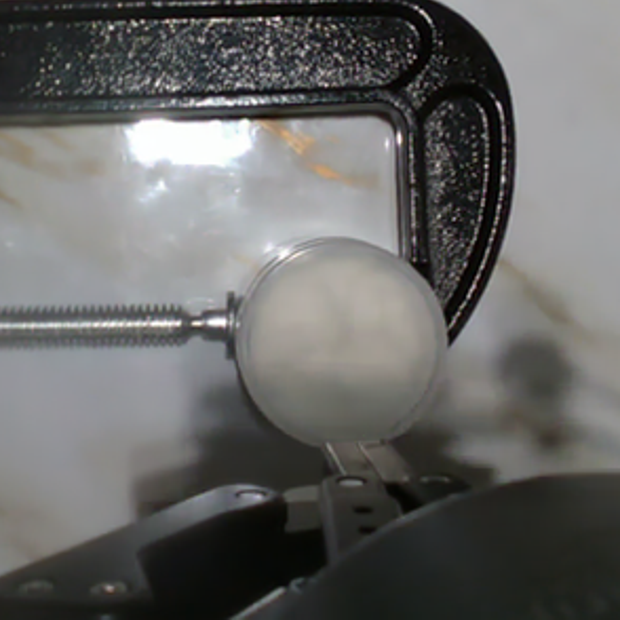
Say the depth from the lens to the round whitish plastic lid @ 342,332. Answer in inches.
12.0 in

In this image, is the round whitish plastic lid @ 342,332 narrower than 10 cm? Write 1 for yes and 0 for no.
1

